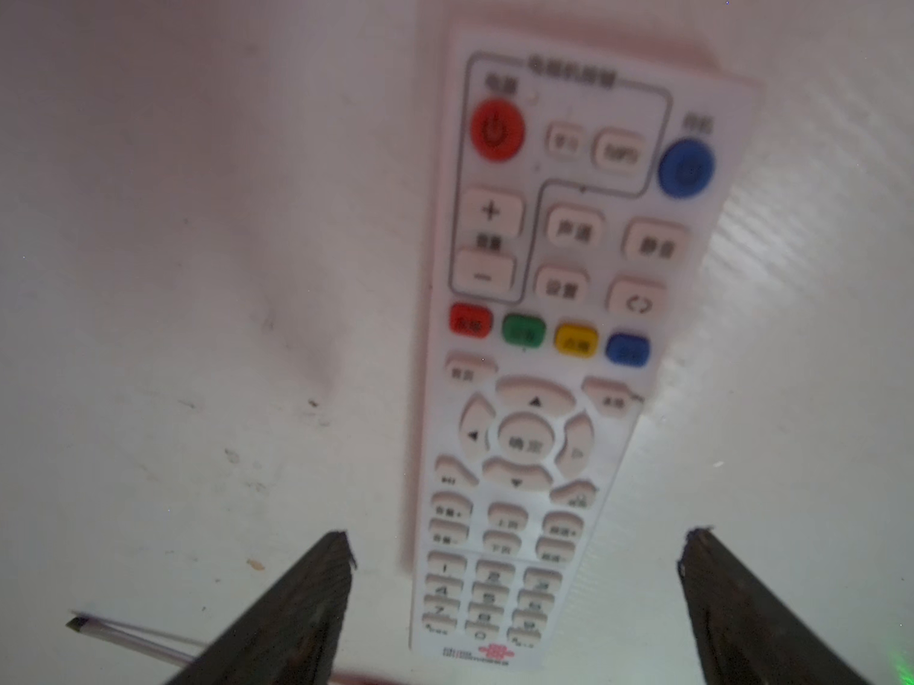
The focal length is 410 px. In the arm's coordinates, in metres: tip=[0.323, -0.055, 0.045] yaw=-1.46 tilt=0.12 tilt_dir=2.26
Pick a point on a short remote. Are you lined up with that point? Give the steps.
Short remote: pixel (555, 336)
Where the gripper would land: (516, 514)
Gap right in the image ≈ 0.007 m
Gap up in the image ≈ 0.047 m
Image right, in the arm's axes = (cos(yaw), sin(yaw)) = (cos(-1.46), sin(-1.46)) = (0.111, -0.994)
Image up, in the arm's axes = (-sin(yaw), cos(yaw)) = (0.994, 0.111)
Move = gap right · image right + gap up · image up = 0.007 · (0.111, -0.994) + 0.047 · (0.994, 0.111) = (0.047, -0.002) m
Goal = tip + move = (0.323, -0.055) + (0.047, -0.002) = (0.370, -0.057) m
Distance to move = √(0.047² + (-0.002)²) = 0.047 m
Lined up (within 0.02 m)? 0.047 ≥ 0.02, so no
